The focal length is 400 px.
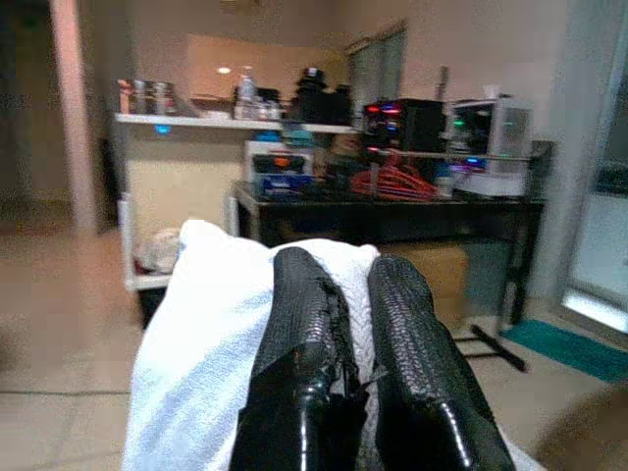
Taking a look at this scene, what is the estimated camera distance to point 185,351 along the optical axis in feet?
0.357

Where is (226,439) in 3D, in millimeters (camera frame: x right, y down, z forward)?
(-20, 45, 87)

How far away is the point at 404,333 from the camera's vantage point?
0.065 metres

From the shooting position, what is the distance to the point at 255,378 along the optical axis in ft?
0.215

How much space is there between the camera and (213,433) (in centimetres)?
8.9

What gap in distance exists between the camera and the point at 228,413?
8.9 centimetres

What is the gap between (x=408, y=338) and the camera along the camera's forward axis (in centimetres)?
6.4

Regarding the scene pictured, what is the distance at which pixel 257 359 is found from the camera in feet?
0.228

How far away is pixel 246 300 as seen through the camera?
0.109 meters

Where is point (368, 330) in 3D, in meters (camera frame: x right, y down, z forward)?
(0.010, 0.018, 0.073)

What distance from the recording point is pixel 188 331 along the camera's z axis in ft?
0.406

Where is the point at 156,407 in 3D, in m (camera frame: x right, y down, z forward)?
(-0.043, 0.048, 0.109)
